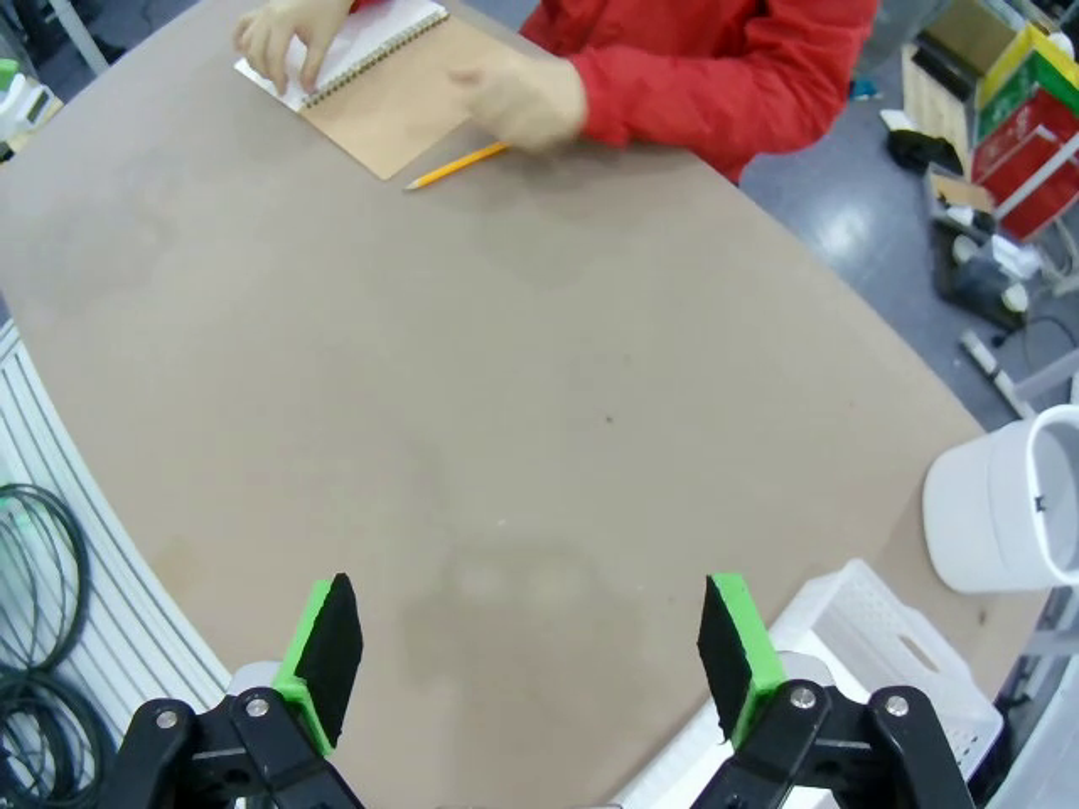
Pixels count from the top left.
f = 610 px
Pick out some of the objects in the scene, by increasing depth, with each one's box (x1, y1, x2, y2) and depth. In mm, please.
- white cylindrical container: [922, 404, 1079, 593], 348 mm
- white plastic basket: [770, 560, 1003, 779], 411 mm
- cardboard box: [926, 165, 995, 214], 1594 mm
- cardboard box: [924, 0, 1017, 76], 1705 mm

